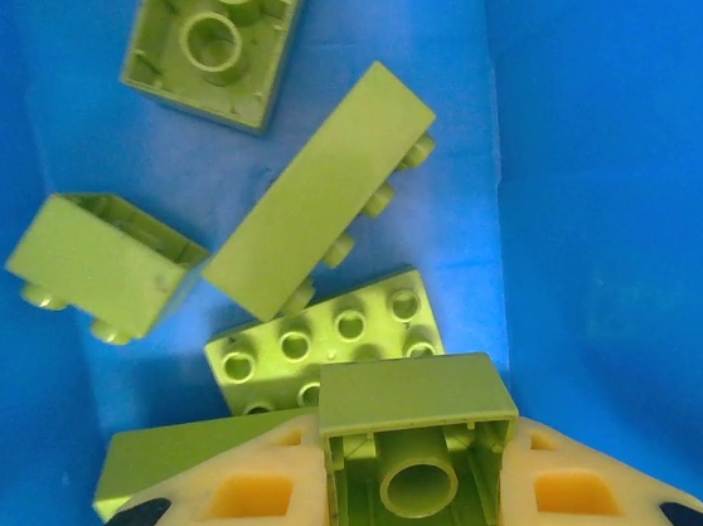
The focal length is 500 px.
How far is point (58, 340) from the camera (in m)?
0.124
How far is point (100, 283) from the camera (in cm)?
10.7
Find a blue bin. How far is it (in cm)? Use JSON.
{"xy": [599, 227], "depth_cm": 10.4}
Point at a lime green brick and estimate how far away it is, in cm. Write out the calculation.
Pixel: (266, 364)
Opposite edges: (219, 385), (432, 313)
Apparent size = sqrt((432 - 219)^2 + (385 - 313)^2) = 225 px
Physical size ≈ 6.3 cm
Distance from the camera = focal length * physical size / apparent size = 500 * 6.3 / 225 = 14.0 cm
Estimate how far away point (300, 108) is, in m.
0.139
